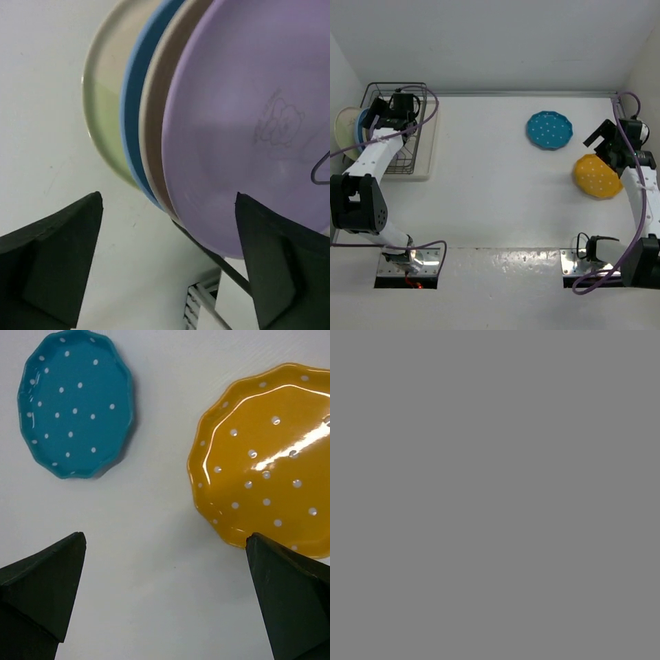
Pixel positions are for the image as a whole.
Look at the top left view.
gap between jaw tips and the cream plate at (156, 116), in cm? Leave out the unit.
4.5
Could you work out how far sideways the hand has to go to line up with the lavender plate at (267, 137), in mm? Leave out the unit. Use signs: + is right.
+66
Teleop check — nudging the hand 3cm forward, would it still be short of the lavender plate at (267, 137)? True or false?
true
